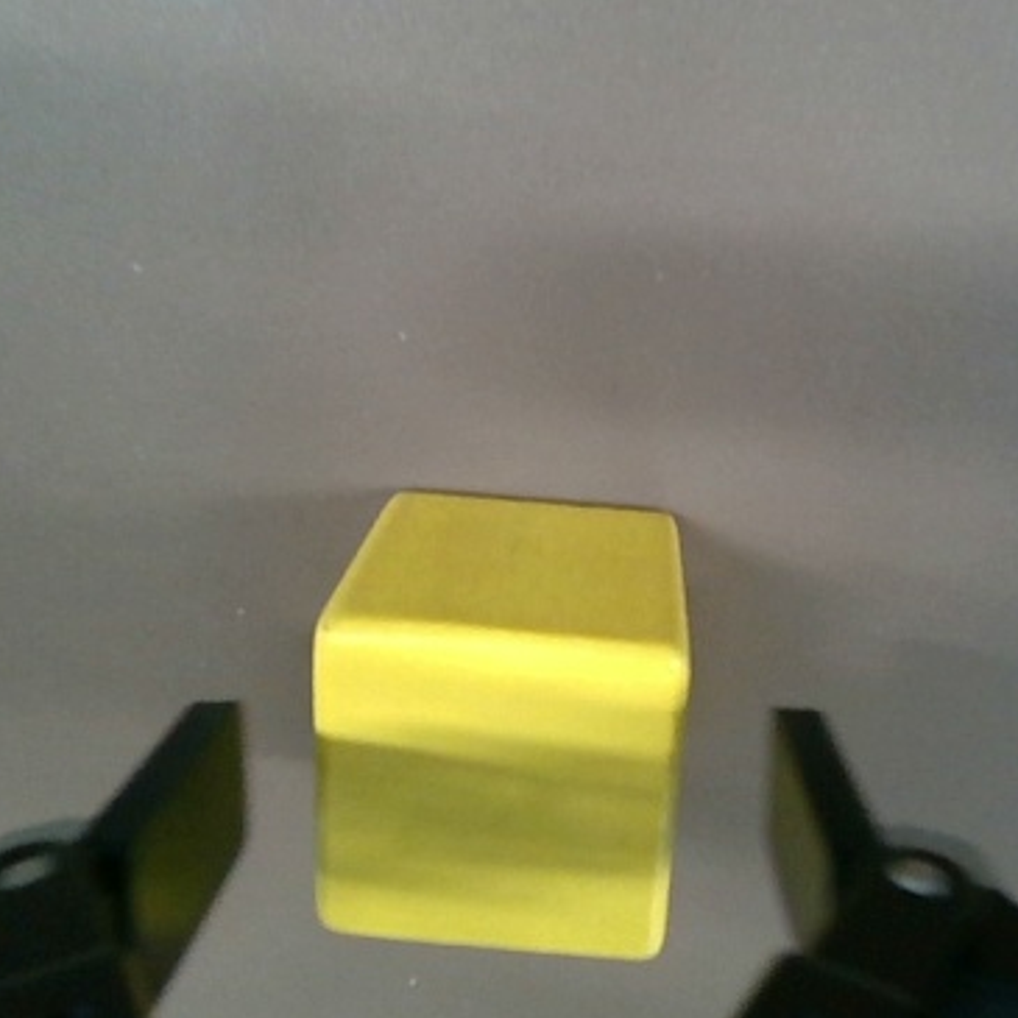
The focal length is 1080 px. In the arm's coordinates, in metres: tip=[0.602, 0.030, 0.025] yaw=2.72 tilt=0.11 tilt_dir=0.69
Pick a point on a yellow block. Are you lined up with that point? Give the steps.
Yellow block: at (506, 718)
Going straight down, the gripper lands at: (516, 751)
Offset right in the picture ≈ 0.001 m
Offset up in the picture ≈ 0.016 m
Picture right, in the arm's axes = (cos(yaw), sin(yaw)) = (cos(2.72), sin(2.72)) = (-0.912, 0.409)
Picture up, in the arm's axes = (-sin(yaw), cos(yaw)) = (-0.409, -0.912)
Move = offset right · picture right + offset up · picture up = 0.001 · (-0.912, 0.409) + 0.016 · (-0.409, -0.912) = (-0.007, -0.014) m
New position = tip + move = (0.602, 0.030) + (-0.007, -0.014) = (0.595, 0.016) m
Length of the move = √((-0.007)² + (-0.014)²) = 0.016 m
Lined up (within 0.02 m)? 0.016 < 0.02, so yes
